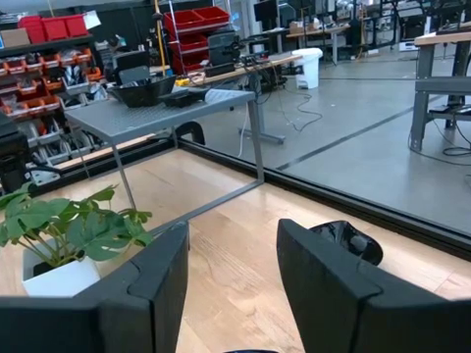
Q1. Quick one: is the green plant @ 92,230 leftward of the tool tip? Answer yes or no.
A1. yes

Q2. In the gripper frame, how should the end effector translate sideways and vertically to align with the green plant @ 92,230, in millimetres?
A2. left: 112 millimetres, then down: 97 millimetres

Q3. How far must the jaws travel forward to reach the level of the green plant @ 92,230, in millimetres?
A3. ~167 millimetres

